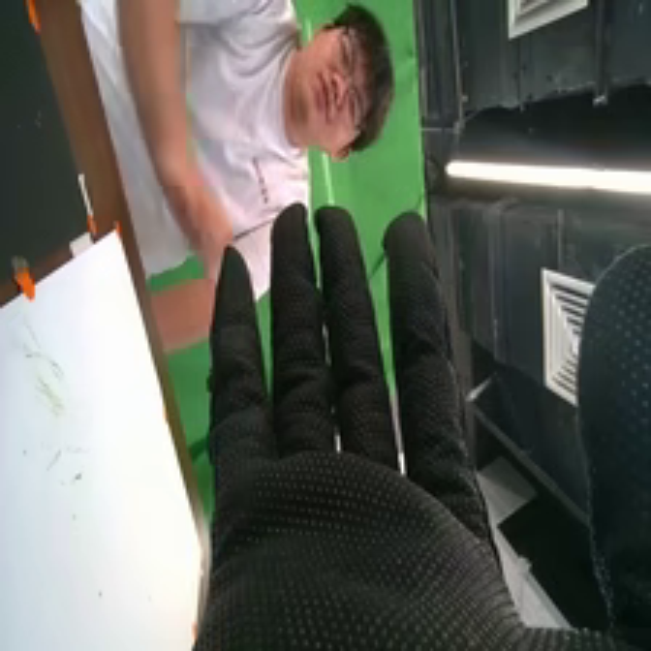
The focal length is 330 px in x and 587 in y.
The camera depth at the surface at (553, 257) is 2.03 m.
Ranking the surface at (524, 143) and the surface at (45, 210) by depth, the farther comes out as the surface at (524, 143).
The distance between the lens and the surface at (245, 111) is 0.72 m.
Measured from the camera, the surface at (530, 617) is 2.67 m away.
